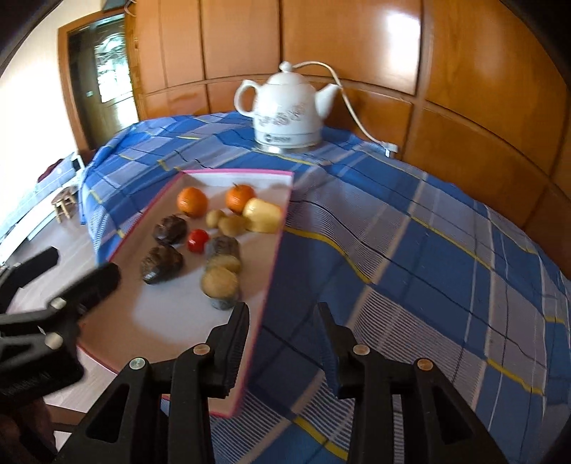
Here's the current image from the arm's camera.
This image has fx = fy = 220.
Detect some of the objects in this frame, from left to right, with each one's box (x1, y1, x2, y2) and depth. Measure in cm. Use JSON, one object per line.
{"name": "white tray", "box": [79, 169, 293, 417], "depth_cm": 18.0}
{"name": "dark brown avocado", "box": [140, 245, 184, 284], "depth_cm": 19.8}
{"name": "dark brown avocado", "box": [152, 215, 187, 245], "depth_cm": 23.3}
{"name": "orange fruit", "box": [177, 187, 208, 218], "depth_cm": 26.0}
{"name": "red tomato", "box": [187, 229, 209, 253], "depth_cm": 22.8}
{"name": "orange fruit", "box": [226, 185, 256, 215], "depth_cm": 26.2}
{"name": "white ceramic kettle", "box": [234, 62, 339, 149], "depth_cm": 36.2}

